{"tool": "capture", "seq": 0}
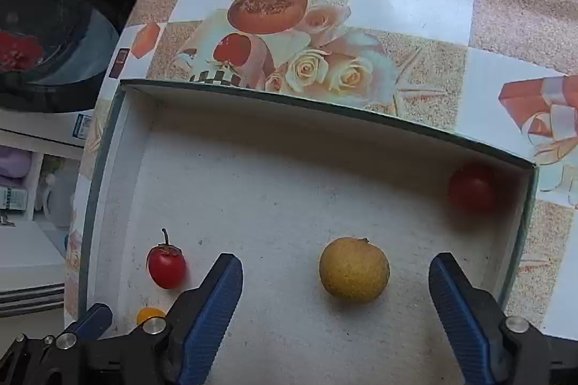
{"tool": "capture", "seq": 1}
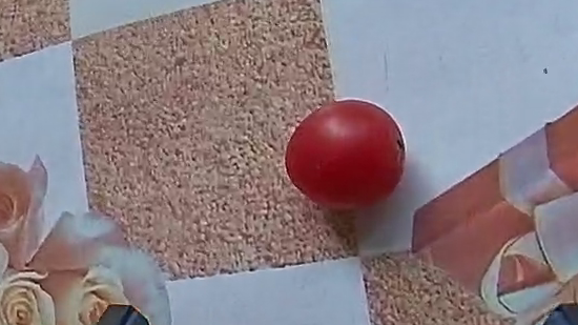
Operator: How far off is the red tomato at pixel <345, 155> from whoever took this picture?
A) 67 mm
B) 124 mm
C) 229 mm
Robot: B
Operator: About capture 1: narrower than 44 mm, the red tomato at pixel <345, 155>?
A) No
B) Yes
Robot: B
